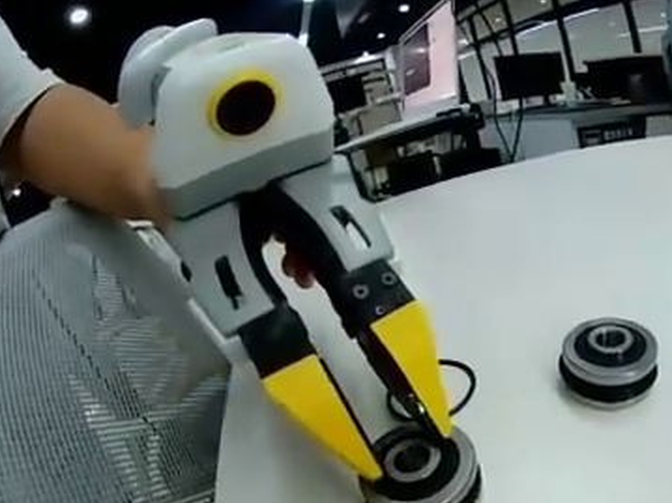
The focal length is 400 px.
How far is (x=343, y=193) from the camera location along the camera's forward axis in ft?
0.563

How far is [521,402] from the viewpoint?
0.143 metres

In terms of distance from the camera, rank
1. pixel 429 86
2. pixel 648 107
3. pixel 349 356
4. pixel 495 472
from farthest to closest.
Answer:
pixel 648 107 → pixel 429 86 → pixel 349 356 → pixel 495 472

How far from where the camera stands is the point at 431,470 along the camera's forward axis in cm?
10.7

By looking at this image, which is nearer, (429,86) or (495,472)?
(495,472)

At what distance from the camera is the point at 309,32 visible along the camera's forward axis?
12.937 ft

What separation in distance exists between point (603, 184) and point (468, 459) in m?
0.431

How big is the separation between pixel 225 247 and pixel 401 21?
4730 mm

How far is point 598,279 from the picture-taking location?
210 mm

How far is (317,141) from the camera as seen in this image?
16.7cm

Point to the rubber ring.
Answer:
(463, 488)

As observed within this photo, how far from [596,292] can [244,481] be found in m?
0.220

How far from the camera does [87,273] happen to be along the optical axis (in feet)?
0.843

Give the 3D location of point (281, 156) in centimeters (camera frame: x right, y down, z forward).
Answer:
(-2.4, -4.1, 16.4)

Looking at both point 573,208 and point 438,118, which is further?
point 438,118

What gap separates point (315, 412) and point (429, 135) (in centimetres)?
71.7

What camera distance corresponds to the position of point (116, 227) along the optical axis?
30.2 cm

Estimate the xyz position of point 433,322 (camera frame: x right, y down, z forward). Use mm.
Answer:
(59, 43, 232)
